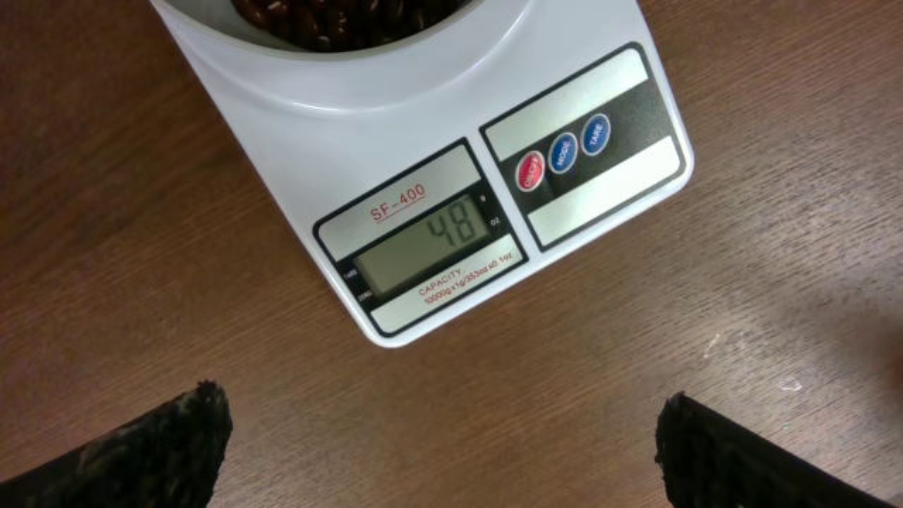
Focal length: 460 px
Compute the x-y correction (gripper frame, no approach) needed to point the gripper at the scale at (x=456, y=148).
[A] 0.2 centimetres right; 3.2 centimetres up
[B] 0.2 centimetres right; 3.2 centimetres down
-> A
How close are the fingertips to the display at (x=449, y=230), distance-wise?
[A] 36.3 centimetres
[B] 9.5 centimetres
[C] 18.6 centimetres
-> B
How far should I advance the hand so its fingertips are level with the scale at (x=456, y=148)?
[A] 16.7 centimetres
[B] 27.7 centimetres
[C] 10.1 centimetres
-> C
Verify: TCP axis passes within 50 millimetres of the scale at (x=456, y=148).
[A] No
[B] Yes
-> B
